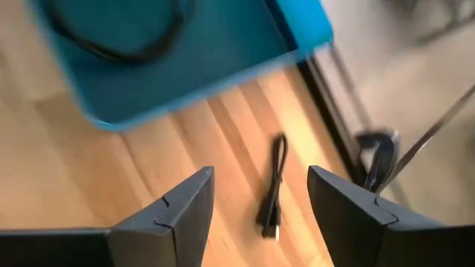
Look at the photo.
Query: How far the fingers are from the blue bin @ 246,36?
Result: 222 mm
